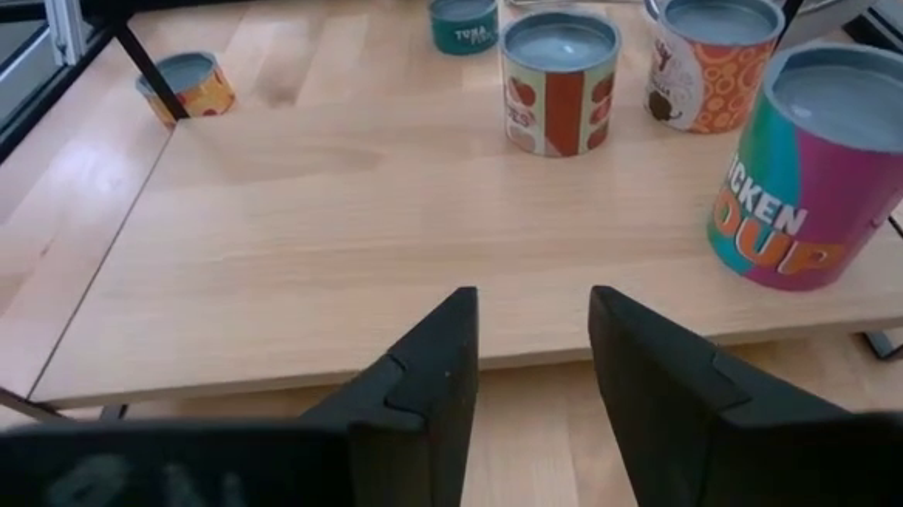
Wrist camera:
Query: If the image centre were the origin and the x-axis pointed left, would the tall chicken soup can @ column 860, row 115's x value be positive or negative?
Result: negative
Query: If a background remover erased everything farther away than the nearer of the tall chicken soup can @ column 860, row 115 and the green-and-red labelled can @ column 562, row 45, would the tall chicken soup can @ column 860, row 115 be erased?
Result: no
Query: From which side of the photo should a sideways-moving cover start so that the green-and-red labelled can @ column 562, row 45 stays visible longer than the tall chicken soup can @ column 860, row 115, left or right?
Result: right
